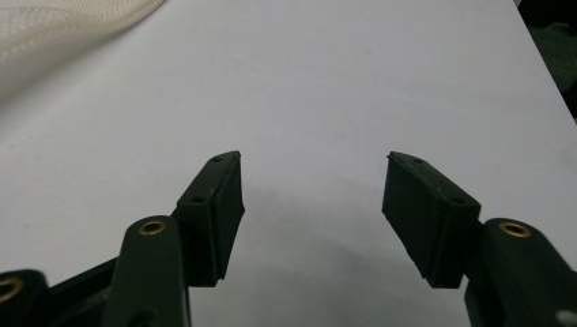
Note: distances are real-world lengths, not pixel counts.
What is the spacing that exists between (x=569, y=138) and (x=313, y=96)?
0.474ft

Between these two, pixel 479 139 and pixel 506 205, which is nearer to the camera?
pixel 506 205

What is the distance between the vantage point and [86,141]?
168 millimetres

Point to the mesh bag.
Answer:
(61, 26)

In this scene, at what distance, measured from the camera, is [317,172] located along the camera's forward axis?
0.15 metres

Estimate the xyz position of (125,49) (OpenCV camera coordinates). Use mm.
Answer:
(-125, -87, 226)

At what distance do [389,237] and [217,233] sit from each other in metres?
0.08

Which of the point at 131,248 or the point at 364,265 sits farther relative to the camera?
the point at 364,265

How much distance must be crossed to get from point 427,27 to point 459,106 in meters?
0.10

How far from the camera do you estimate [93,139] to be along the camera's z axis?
16.8 cm

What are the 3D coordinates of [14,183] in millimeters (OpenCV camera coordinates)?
(-139, 10, 149)

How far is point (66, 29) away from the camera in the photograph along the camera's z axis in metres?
0.21

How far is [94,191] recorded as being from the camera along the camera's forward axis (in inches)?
5.74

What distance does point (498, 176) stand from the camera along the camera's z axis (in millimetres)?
147

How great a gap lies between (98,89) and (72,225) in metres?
0.10

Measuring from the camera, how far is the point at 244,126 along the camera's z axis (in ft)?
0.56

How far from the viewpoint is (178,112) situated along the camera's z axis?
182 millimetres
